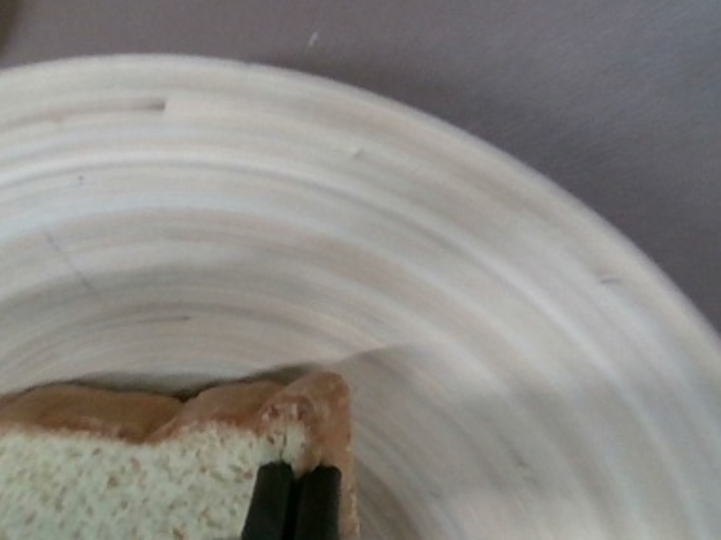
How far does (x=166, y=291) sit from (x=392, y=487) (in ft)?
0.273

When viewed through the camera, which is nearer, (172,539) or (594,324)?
(172,539)

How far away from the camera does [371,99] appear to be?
19.5 cm

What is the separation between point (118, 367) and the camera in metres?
0.209

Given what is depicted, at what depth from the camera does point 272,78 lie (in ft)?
0.640

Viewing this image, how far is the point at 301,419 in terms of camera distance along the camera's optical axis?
16.3 centimetres

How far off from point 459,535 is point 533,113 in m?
0.117

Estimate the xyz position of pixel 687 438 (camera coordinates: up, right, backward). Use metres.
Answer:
(-0.045, 0.087, -0.199)

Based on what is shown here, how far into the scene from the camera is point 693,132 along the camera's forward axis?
18.9 cm

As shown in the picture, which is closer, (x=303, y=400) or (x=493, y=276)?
(x=303, y=400)

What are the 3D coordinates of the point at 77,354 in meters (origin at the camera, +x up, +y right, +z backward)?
(-0.024, -0.081, -0.209)

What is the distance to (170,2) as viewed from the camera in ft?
0.651

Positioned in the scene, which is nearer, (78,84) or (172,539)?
(172,539)

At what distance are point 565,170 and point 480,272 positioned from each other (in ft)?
0.116

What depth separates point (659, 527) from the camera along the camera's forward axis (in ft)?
0.661

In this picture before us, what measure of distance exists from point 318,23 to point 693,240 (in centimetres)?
11.4

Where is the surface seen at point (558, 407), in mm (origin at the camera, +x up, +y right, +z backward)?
(-37, 53, -200)

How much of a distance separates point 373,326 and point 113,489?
0.077m

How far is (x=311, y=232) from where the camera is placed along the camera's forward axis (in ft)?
0.643

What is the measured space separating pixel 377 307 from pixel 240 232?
0.042m

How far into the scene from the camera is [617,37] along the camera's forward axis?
18.8 centimetres
